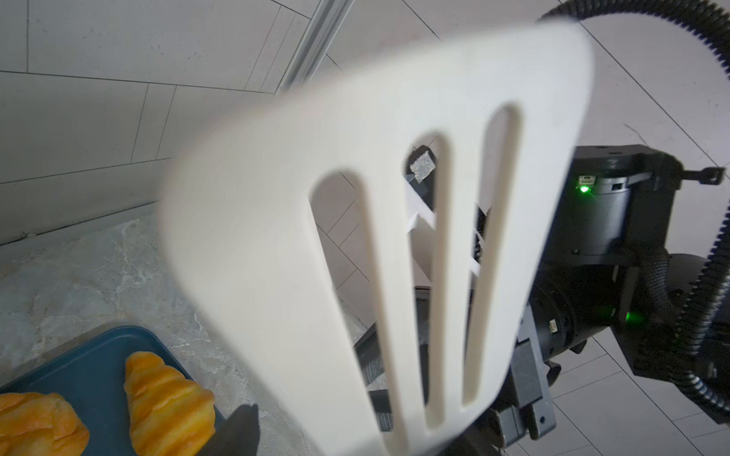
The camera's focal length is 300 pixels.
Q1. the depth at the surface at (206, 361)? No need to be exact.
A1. The depth is 39cm.

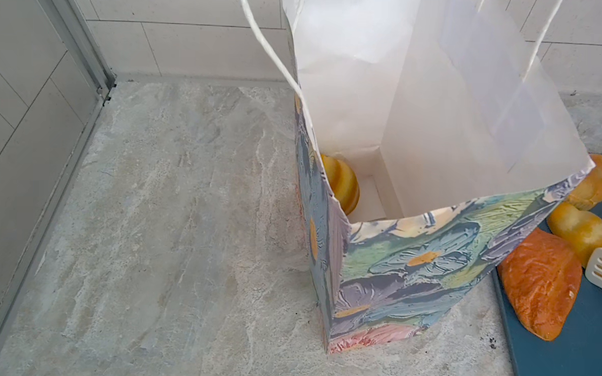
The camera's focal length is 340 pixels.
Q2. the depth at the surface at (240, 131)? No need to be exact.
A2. The depth is 52cm.

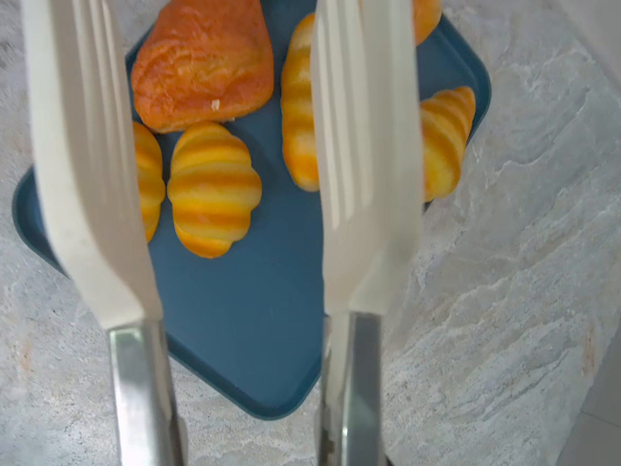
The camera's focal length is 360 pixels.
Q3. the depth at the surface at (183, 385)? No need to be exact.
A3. The depth is 27cm.

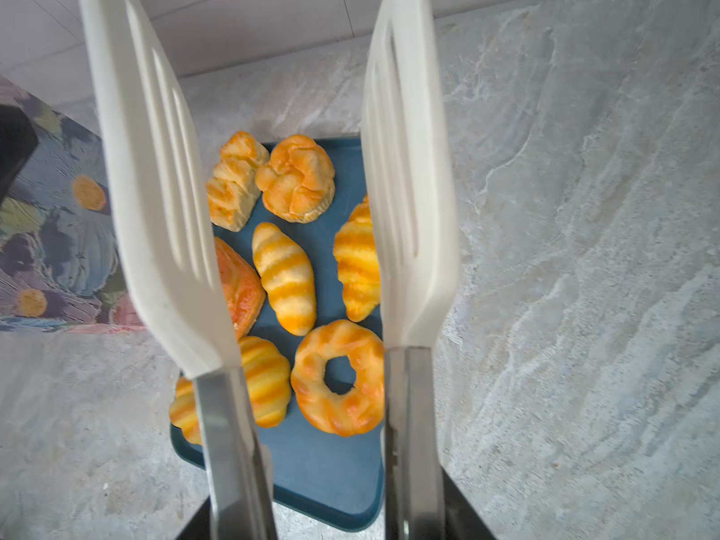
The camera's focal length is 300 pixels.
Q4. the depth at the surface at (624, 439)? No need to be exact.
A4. The depth is 25cm.

